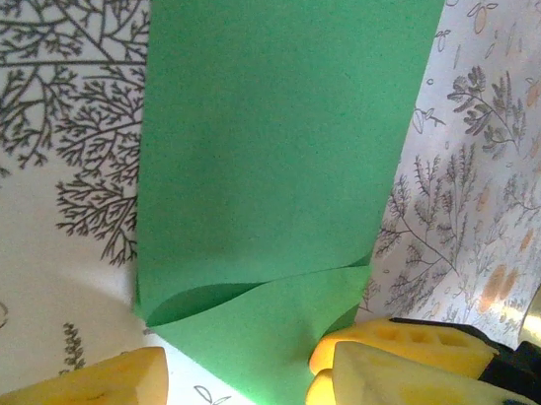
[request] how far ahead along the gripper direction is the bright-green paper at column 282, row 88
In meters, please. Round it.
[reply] 0.03
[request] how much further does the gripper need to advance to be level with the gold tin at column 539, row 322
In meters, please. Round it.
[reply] 0.23
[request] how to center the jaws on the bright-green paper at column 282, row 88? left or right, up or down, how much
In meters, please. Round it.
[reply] right by 0.01 / up by 0.06
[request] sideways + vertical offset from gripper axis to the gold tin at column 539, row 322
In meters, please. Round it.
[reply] right by 0.30 / down by 0.19
